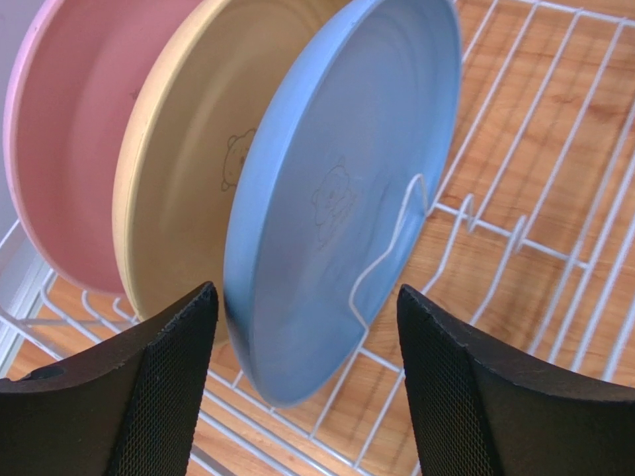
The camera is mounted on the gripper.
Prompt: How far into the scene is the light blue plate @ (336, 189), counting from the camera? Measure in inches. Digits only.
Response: 8.2

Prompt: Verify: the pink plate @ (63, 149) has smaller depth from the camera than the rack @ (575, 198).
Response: Yes.

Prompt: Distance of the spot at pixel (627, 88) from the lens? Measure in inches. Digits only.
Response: 12.8

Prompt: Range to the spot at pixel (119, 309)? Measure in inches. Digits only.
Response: 13.0

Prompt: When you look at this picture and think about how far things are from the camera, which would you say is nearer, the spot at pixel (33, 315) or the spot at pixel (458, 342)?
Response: spot at pixel (458, 342)

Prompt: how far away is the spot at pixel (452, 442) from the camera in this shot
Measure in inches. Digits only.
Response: 3.6

